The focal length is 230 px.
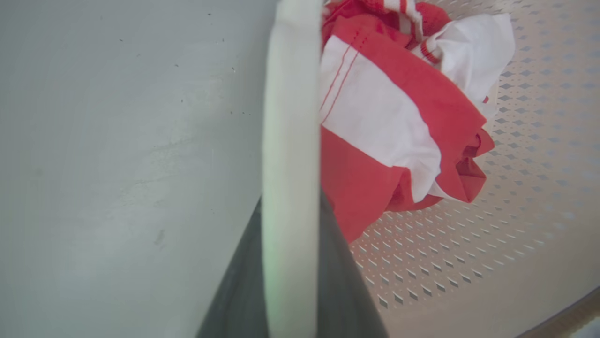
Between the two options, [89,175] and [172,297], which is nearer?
[89,175]

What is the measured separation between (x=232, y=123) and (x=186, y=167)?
0.072m

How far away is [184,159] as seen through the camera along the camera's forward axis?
25.4cm

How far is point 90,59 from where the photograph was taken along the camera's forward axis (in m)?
0.218

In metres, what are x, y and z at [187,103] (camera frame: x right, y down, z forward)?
(-0.119, -0.062, 0.244)

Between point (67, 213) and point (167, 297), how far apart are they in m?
0.157

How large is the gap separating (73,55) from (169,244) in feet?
0.730

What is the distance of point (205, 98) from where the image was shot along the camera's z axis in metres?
0.245

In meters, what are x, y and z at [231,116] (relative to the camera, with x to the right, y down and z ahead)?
(-0.074, -0.050, 0.252)

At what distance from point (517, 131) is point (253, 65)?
0.300 m

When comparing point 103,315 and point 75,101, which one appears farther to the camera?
point 103,315

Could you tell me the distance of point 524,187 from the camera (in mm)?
248

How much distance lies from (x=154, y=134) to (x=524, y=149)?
1.338ft

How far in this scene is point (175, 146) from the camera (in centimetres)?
25.0

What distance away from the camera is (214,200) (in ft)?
0.889

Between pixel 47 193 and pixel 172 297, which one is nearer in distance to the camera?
pixel 47 193

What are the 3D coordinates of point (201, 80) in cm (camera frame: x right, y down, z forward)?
(-10.2, -8.5, 24.0)

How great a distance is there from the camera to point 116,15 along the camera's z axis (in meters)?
0.211

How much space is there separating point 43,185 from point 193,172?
165mm

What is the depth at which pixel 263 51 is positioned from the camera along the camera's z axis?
0.776ft

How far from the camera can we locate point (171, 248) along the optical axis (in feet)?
0.908
